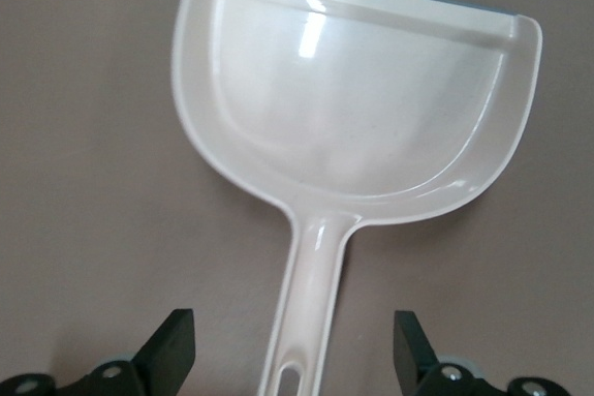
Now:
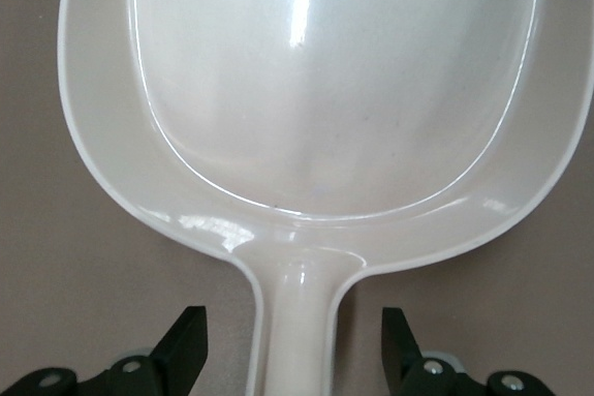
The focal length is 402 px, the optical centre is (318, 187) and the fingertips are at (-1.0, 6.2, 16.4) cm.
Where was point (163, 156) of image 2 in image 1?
[226, 135]
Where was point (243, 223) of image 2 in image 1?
[278, 189]
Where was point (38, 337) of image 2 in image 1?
[109, 262]
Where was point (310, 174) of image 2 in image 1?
[329, 161]
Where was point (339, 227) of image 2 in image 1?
[345, 202]
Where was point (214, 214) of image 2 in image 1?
[259, 181]
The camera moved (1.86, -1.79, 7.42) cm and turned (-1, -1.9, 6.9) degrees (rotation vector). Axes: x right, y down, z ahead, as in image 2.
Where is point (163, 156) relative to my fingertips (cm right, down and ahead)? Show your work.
Match in image 1: (226, 135)
Lens distortion: small
Corrected for the turn = (226, 135) rotated by (1, 1.9, -6.9) degrees = (234, 139)
Shift in x = 234 - 163 = 71 px
Pixels from centre = 234 - 318 = -84 px
Depth = (focal length × move right - pixels from centre × move ahead) / shift = (402 × 1.86 - (-84) × 7.42) / 71 = (747.72 - (-623.28)) / 71 = 1371 / 71 = 19.3 cm
Right of the camera = (x - centre x) × depth / focal length = (163 - 318) × 19.3 / 402 = -7.4 cm
Down from the camera = (y - centre y) × depth / focal length = (156 - 187) × 19.3 / 402 = -1.5 cm
Offset = (right, down, depth) - fingertips = (-7.4, -1.5, 19.3) - (-1.0, 6.2, 16.4) = (-6.4, -7.7, 2.9) cm
If I closed now, would that point be between the fingertips? no
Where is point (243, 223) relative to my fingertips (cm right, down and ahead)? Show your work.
Match in image 1: (278, 189)
Lens distortion: small
Corrected for the turn = (278, 189) rotated by (1, 1.9, -6.9) degrees = (291, 186)
Shift in x = 291 - 243 = 48 px
Pixels from centre = 291 - 318 = -27 px
Depth = (focal length × move right - pixels from centre × move ahead) / shift = (402 × 1.86 - (-27) × 7.42) / 48 = (747.72 - (-200.34)) / 48 = 948.06 / 48 = 19.8 cm
Right of the camera = (x - centre x) × depth / focal length = (243 - 318) × 19.8 / 402 = -3.7 cm
Down from the camera = (y - centre y) × depth / focal length = (223 - 187) × 19.8 / 402 = 1.8 cm
Offset = (right, down, depth) - fingertips = (-3.7, 1.8, 19.8) - (-1.0, 6.2, 16.4) = (-2.7, -4.4, 3.4) cm
If I closed now, would that point be between the fingertips? no
